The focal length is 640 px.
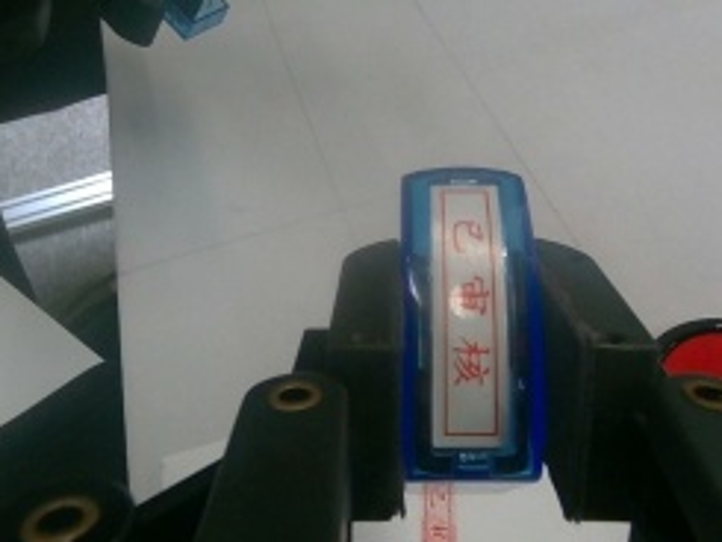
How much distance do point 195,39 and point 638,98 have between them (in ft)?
0.89

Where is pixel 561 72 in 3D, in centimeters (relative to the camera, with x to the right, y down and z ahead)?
(11.4, -11.2, 35.2)

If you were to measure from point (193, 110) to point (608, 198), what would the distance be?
0.760ft

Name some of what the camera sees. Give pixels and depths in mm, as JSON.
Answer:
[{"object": "blue stamp", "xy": [467, 328], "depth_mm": 90}]

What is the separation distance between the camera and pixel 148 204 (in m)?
0.33

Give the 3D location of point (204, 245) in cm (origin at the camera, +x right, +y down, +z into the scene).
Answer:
(-7.2, -1.2, 30.5)

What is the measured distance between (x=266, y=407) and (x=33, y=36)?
0.34 m

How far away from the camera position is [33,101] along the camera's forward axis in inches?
45.77

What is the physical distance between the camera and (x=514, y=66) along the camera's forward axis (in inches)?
14.16

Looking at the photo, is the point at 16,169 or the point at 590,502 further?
the point at 16,169

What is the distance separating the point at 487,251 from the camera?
0.09m

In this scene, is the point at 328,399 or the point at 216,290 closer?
the point at 328,399

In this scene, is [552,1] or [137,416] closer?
[137,416]

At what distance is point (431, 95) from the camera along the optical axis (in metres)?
0.35

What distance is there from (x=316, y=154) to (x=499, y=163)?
0.309 feet

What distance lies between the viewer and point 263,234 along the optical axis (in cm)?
30.5

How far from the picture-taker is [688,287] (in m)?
0.26

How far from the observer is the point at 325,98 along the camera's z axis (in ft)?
1.19
